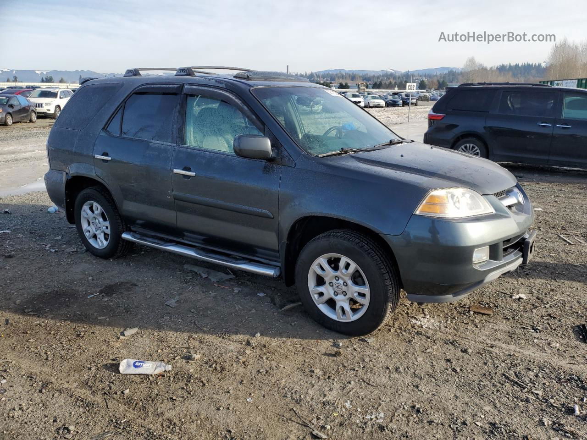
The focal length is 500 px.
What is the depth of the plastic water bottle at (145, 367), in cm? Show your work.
Endpoints: (119, 366), (171, 367)
Physical size ≈ 35.8 cm
Size in pixels = √((171 - 119)² + (367 - 366)²) = 52 px
Depth = focal length × physical size / size in pixels = 500 × 35.8 / 52 = 344.2 cm
